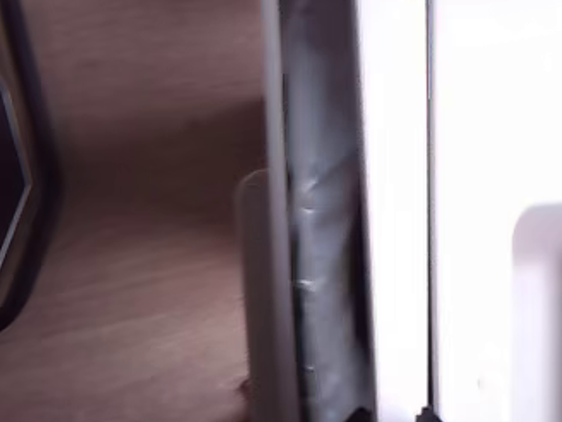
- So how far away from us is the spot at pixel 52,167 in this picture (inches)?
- 33.5 in.
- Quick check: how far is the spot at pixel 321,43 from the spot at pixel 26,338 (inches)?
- 30.3 in.
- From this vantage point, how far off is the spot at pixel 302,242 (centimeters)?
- 21.1 cm.
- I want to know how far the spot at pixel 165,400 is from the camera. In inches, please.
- 35.9 in.
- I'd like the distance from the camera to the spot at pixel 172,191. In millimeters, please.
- 887 mm.
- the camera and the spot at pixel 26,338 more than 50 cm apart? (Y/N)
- Y.
